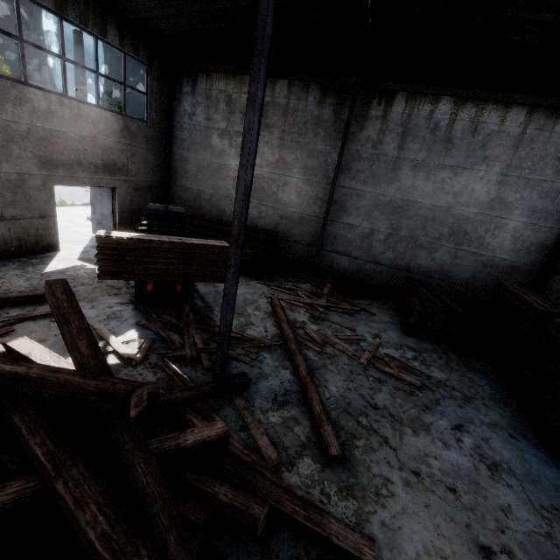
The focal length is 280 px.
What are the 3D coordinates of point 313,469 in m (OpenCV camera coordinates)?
(0.48, 2.71, 4.01)

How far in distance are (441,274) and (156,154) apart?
42.9ft

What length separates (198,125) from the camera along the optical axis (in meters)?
12.3

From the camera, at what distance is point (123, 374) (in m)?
5.03

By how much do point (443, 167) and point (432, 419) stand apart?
850 cm

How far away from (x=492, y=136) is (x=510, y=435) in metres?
8.96

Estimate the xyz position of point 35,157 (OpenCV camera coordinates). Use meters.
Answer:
(-7.26, -3.65, 8.31)

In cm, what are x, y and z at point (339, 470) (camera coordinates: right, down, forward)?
(87, 277, 407)

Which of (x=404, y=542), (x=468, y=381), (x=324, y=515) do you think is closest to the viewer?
(x=324, y=515)

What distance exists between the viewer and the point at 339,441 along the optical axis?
4262mm

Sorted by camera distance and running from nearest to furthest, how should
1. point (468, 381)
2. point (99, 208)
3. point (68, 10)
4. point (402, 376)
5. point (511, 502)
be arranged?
point (511, 502), point (402, 376), point (468, 381), point (68, 10), point (99, 208)

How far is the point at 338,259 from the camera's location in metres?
11.9

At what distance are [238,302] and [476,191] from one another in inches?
355

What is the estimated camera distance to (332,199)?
1137 centimetres

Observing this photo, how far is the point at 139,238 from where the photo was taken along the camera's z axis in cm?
584

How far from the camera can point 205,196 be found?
43.1ft

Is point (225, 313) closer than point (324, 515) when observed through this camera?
No

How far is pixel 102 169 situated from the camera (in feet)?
34.1

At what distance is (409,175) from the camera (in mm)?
10266

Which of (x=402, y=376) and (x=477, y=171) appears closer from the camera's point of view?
(x=402, y=376)

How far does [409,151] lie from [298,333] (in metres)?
7.80

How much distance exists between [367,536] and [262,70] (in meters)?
5.47

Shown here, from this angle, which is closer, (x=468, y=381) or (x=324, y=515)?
(x=324, y=515)
